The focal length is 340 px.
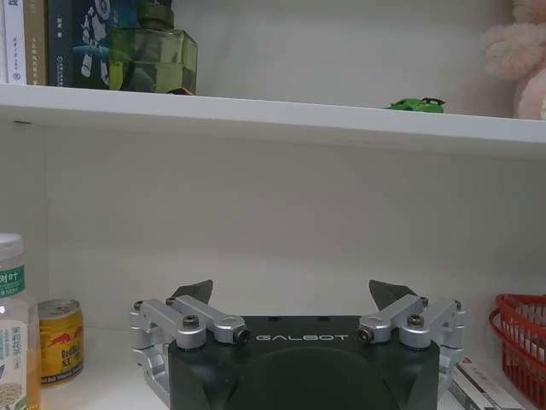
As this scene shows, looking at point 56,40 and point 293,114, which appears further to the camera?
point 56,40

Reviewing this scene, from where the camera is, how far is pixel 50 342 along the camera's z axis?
40.5 centimetres

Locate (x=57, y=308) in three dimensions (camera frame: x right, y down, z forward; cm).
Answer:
(-27.9, 12.8, 43.1)

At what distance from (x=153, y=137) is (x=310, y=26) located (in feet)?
0.943

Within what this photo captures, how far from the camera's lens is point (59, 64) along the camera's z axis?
32.6 cm

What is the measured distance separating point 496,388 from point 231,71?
0.572 m

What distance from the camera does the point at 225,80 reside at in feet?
1.655

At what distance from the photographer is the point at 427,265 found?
1.757ft

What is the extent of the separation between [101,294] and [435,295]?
21.58 inches

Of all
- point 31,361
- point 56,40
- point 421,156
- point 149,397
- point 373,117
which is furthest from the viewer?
point 421,156

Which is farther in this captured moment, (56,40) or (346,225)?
(346,225)

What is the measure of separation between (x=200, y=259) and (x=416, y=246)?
34.6 cm

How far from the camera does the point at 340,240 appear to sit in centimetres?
53.3

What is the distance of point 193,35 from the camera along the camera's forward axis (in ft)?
1.629

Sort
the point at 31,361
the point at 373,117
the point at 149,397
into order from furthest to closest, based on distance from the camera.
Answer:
the point at 149,397
the point at 31,361
the point at 373,117

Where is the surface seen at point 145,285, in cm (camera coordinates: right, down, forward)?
(-21.1, 12.5, 55.2)

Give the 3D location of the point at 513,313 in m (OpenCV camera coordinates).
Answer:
(0.334, 0.144, 0.465)

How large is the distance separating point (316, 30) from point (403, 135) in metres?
0.283

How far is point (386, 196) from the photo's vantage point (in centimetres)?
52.1

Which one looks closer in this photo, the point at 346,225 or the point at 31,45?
the point at 31,45

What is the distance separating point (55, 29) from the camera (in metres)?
0.321

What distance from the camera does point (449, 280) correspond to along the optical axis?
1.768 feet

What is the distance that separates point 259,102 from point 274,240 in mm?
294
